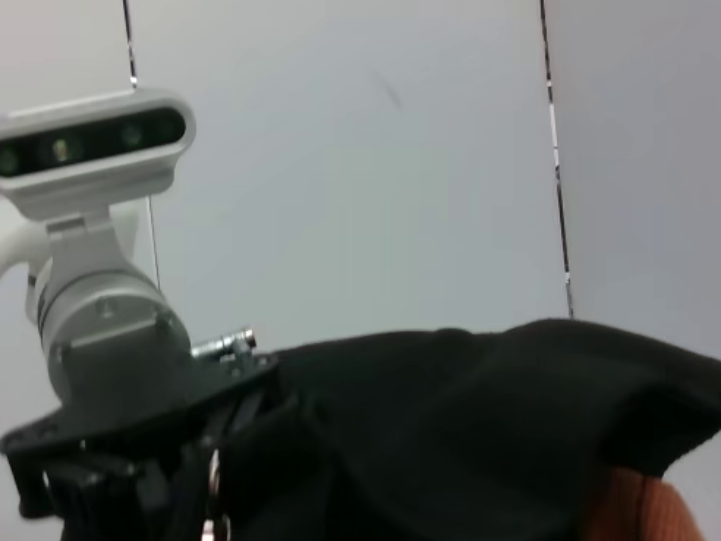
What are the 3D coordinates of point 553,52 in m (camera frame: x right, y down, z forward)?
(0.186, -0.212, 0.872)

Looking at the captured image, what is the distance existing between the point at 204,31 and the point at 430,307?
0.328 meters

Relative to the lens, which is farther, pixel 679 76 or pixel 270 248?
pixel 270 248

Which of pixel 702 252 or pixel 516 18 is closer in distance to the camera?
pixel 702 252

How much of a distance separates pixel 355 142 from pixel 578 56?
0.725 feet

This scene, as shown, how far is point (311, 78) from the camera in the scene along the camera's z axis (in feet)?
2.687

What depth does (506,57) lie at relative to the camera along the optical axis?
0.870m

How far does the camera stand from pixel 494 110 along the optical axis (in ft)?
2.843

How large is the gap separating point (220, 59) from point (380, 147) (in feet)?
0.547

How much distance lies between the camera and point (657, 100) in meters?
0.740

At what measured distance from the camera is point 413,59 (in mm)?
846

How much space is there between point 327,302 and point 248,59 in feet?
0.766

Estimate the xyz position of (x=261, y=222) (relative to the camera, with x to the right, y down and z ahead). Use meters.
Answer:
(-0.090, -0.044, 0.808)

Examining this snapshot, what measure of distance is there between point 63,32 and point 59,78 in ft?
0.128

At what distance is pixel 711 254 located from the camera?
698 mm

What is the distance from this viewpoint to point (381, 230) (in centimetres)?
83.8

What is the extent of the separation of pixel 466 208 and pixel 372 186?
0.315 ft

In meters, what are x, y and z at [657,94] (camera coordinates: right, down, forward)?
(0.242, -0.144, 0.739)

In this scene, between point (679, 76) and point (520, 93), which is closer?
point (679, 76)

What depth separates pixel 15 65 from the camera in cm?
75.0

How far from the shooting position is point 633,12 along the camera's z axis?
0.757m
